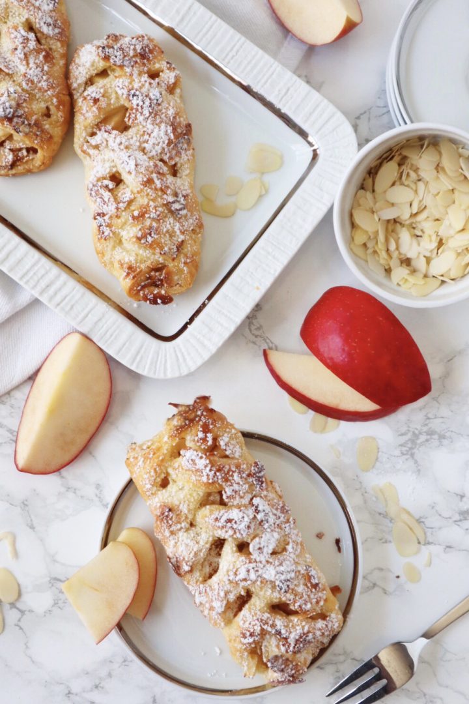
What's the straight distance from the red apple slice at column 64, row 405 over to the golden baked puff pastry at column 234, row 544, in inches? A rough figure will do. Around 5 inches, point to point.
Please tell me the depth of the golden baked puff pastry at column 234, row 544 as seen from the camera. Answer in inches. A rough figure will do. It's about 18 inches away.
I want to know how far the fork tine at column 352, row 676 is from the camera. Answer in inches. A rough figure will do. Depth: 20 inches.
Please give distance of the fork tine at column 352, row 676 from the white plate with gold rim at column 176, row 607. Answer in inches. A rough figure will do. About 4 inches apart.
